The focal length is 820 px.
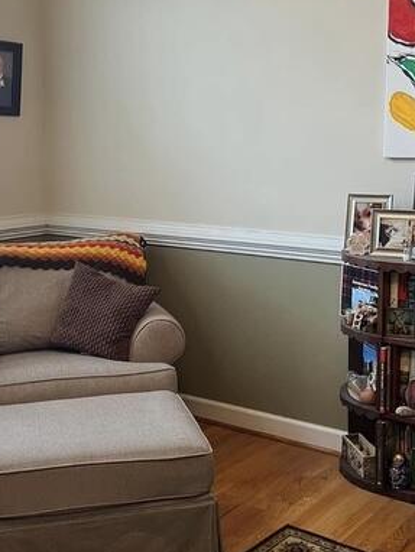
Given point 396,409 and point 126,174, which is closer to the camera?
point 396,409

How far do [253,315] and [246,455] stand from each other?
0.63m

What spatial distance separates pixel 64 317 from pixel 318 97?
142cm

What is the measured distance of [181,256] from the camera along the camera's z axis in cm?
399

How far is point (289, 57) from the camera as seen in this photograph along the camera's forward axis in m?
3.49

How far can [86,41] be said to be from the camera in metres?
4.15

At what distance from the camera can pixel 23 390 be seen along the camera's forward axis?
303 centimetres

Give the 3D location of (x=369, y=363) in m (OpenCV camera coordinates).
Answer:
(0.66, 0.35, 3.31)

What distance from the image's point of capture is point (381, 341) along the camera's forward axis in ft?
10.3

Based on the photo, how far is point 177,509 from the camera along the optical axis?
2.59 m

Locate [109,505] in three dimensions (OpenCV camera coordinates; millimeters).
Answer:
(-297, 692, 2543)

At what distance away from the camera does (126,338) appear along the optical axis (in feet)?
10.9

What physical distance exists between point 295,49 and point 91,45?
1199mm

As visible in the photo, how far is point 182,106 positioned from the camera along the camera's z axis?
152 inches

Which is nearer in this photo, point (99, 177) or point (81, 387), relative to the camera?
point (81, 387)

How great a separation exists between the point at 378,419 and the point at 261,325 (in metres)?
0.80

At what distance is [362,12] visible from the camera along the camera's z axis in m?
3.27

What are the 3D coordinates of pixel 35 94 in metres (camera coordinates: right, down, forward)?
(-0.92, -0.97, 4.33)

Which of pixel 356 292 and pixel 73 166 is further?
pixel 73 166

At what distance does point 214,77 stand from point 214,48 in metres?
0.13

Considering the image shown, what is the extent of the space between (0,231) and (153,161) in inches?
35.0
